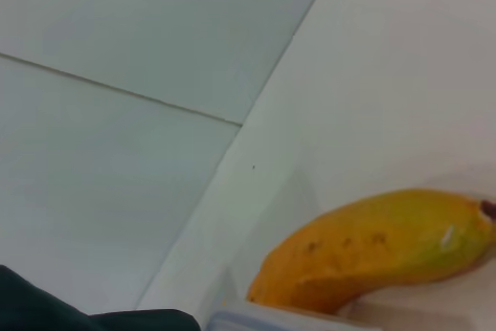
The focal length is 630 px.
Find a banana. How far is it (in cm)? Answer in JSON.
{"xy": [370, 249], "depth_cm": 24.9}
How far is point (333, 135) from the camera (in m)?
0.380
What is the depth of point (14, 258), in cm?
72.6
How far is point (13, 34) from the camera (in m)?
0.509
